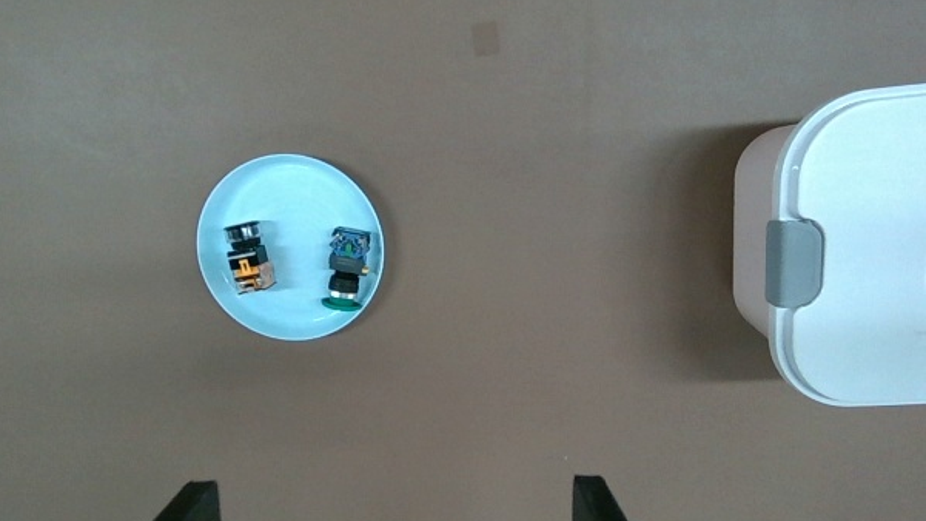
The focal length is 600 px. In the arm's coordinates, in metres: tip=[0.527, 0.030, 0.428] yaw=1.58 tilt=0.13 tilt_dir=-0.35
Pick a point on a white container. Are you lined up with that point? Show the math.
White container: at (831, 187)
Going straight down, the gripper lands at: (448, 234)
Error right in the image ~ 0.278 m
Error up in the image ~ 0.055 m
Image right, in the arm's axes = (cos(yaw), sin(yaw)) = (cos(1.58), sin(1.58)) = (-0.009, 1.000)
Image up, in the arm's axes = (-sin(yaw), cos(yaw)) = (-1.000, -0.009)
Move = error right * image right + error up * image up = 0.278 * (-0.009, 1.000) + 0.055 * (-1.000, -0.009) = (-0.058, 0.278) m
Target = tip + move = (0.527, 0.030) + (-0.058, 0.278) = (0.469, 0.308) m
Length of the move = sqrt((-0.058)**2 + 0.278**2) = 0.284 m
Lined up (within 0.02 m)? 0.284 >= 0.02, so no
